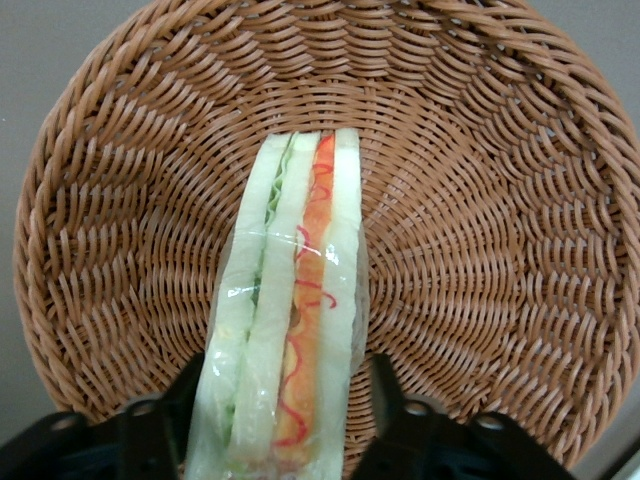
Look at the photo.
Could you work out how far sideways the hand has to go to line up with the reddish-brown wicker basket located at column 480, row 199? [millimeters]
Answer:
96 mm to the right
Could you work out how far sideways the hand has to go to line up with the wrapped sandwich located at column 294, row 280? [millimeters]
Answer:
2 mm to the right
Using the camera on the wrist, should the hand be nudged up or down to point right at the wrapped sandwich located at column 294, row 280?
Answer:
up
Along the gripper's forward direction, how far do the fingertips have left to the reddish-brown wicker basket located at column 480, row 199? [millimeters]
Answer:
54 mm
